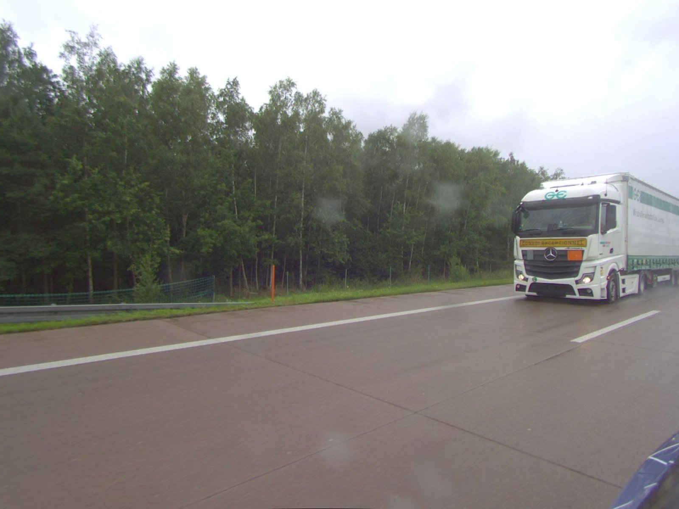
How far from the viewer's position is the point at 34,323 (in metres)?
7.98

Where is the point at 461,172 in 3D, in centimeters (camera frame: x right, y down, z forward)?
(1240, -800, 4333)

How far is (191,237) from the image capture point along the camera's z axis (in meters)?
25.9

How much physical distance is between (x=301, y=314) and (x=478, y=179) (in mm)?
35543

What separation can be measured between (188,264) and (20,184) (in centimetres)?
950

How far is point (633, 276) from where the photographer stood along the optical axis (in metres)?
14.1

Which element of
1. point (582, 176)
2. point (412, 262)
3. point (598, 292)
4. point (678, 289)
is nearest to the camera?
point (598, 292)

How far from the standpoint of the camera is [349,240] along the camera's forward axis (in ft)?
109

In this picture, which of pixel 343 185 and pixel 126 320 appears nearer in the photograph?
pixel 126 320

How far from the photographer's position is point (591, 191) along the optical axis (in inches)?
493

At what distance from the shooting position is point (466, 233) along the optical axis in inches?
1748

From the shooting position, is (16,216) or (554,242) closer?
(554,242)

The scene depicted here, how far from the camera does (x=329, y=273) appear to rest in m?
33.3

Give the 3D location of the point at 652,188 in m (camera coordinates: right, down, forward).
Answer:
(11.35, -2.32, 15.74)

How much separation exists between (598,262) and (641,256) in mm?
3626

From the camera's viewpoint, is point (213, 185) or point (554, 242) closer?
point (554, 242)

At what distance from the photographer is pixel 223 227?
24.0 meters

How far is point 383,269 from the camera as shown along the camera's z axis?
35053 mm

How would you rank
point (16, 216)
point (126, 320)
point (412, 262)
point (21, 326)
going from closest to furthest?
1. point (21, 326)
2. point (126, 320)
3. point (16, 216)
4. point (412, 262)

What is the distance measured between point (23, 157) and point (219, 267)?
1531cm

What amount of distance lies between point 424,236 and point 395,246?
9.02 feet

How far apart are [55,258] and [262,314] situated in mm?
16243

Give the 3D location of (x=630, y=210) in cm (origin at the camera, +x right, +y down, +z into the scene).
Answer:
(934, -137, 1391)
